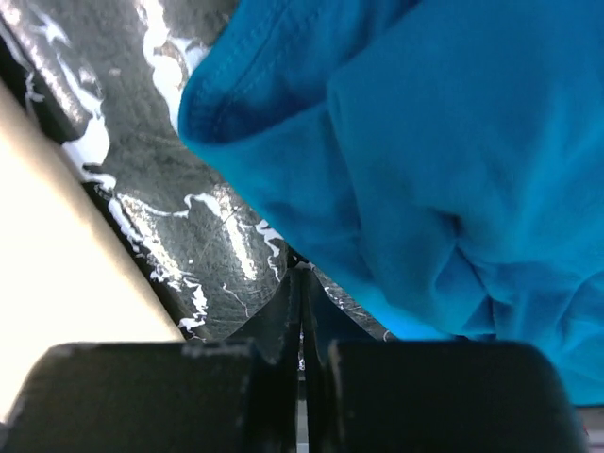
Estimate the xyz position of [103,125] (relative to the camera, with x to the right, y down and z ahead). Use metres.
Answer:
(-0.054, -0.028, 0.098)

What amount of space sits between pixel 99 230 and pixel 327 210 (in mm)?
79

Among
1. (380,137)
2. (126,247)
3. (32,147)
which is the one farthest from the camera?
(126,247)

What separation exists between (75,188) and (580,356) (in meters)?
0.182

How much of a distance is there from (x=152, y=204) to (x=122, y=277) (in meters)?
0.041

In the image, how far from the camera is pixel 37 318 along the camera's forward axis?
0.162m

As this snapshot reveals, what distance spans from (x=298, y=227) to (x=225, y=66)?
0.049m

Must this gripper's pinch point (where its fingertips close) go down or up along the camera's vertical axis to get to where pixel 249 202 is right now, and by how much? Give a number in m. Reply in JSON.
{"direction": "up", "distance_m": 0.027}

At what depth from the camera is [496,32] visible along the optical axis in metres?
0.064

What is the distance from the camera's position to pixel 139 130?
99mm

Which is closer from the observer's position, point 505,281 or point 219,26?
point 219,26

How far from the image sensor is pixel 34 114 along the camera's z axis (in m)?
0.096

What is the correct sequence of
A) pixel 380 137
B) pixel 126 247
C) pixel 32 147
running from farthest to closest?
pixel 126 247
pixel 32 147
pixel 380 137

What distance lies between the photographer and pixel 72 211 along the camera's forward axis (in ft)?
0.380

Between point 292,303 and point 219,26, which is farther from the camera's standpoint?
point 292,303

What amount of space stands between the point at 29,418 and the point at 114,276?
0.123 m

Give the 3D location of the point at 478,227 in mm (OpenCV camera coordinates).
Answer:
(40, -1, 85)

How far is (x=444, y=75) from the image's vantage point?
0.069m

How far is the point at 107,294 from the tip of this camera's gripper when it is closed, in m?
0.079

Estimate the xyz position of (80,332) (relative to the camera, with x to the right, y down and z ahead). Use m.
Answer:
(-0.107, 0.048, 0.174)

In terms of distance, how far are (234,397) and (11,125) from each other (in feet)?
0.341

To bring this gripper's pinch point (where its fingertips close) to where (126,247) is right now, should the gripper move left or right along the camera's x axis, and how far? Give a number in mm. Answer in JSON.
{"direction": "left", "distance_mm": 65}

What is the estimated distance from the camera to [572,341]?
4.85 inches

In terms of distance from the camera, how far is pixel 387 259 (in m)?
0.101

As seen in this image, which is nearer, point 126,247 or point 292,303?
point 292,303

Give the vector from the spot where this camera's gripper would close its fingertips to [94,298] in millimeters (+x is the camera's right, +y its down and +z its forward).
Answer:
(-85, 9, 2)

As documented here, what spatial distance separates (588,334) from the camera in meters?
0.123
